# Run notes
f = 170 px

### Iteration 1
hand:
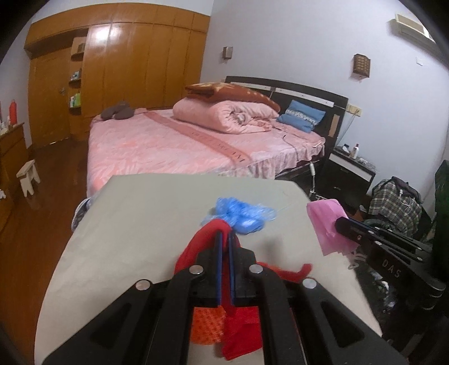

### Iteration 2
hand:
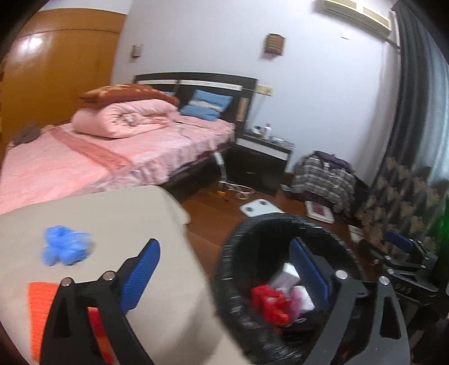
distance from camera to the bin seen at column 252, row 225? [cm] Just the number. 35
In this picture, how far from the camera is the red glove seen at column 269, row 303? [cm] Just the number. 32
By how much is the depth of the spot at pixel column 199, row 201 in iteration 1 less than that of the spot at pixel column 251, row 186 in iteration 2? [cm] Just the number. 122
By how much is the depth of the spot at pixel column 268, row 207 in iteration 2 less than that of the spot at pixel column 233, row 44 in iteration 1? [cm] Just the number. 72
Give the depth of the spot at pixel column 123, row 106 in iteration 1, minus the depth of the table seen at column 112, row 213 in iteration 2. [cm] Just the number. 106
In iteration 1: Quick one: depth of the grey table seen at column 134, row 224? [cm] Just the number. 29
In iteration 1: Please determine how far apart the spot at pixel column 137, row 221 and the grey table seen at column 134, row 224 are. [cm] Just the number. 1
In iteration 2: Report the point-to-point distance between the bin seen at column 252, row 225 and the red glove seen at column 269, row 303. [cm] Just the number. 19
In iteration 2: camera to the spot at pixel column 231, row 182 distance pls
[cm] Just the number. 165
